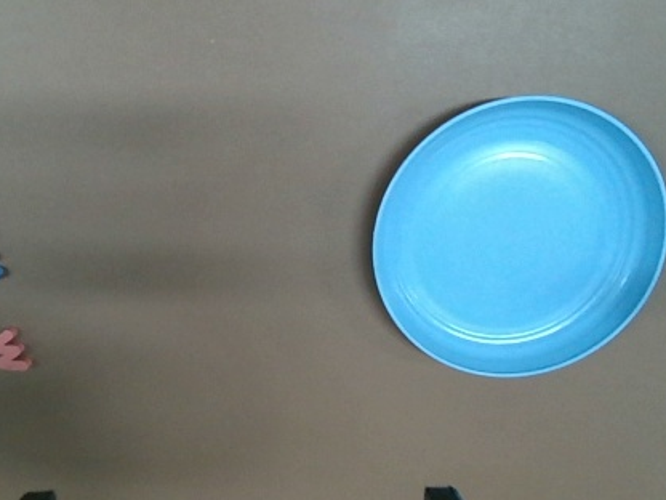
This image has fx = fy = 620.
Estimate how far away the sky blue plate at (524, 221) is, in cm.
43.8
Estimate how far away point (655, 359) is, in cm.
46.5
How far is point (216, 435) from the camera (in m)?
0.504
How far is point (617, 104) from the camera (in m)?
0.409
